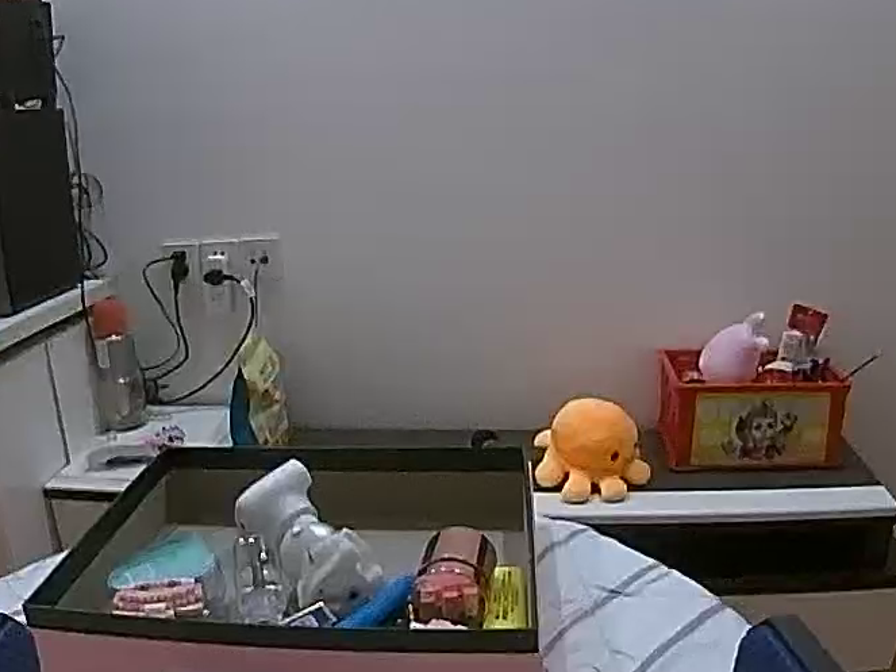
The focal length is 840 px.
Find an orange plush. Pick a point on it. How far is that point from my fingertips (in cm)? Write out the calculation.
Where the fingertips would meet: pixel (386, 616), depth ≈ 12.9 cm
Orange plush: pixel (588, 444), depth ≈ 130.4 cm
Ahead = object depth - fingertip depth = 130.4 - 12.9 = 117.5 cm
Right of the fingertips ≈ 33.3 cm
Down from the fingertips ≈ 5.6 cm
Straight-line distance = sqrt(ahead^2 + right^2 + down^2) = sqrt(117.5^2 + 33.3^2 + 5.6^2) = 122.3 cm
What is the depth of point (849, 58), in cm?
130.1
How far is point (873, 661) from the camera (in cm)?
122.5
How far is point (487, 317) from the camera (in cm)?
156.6
